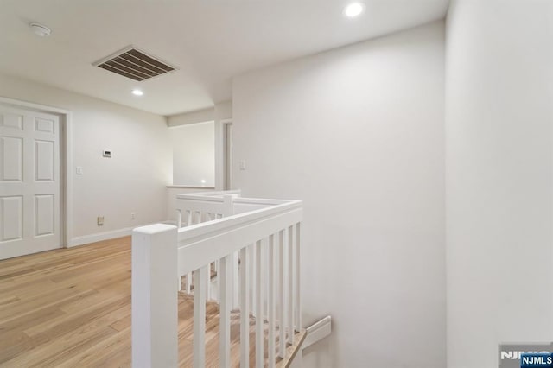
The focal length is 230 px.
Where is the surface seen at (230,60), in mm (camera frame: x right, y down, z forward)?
(-505, -1355, 2467)

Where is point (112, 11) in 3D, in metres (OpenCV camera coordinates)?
(-1.25, -1.32, 1.73)

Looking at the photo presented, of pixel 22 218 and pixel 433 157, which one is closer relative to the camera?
pixel 433 157

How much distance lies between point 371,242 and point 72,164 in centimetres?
427

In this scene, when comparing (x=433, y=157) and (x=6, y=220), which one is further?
(x=6, y=220)

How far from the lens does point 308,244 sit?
236cm

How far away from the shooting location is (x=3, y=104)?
2.83 meters

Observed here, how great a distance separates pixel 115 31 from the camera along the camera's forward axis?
196cm

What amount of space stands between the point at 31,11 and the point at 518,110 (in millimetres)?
2993

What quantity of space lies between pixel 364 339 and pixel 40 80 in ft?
16.2

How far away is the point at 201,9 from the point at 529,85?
1.95m

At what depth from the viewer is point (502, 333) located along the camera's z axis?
0.77 metres

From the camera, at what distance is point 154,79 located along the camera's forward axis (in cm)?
296

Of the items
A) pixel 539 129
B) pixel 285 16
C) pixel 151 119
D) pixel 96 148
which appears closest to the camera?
pixel 539 129

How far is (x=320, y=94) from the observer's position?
2303mm

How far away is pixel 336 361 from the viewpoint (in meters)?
2.16

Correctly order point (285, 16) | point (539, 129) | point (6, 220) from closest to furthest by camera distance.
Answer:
1. point (539, 129)
2. point (285, 16)
3. point (6, 220)

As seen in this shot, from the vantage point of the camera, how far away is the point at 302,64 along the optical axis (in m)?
2.40

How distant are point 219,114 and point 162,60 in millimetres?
1438

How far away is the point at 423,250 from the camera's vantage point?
1.87m

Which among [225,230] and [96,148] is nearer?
[225,230]

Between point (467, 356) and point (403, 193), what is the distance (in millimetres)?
1135

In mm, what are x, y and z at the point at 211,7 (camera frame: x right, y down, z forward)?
(-485, -1314, 1679)
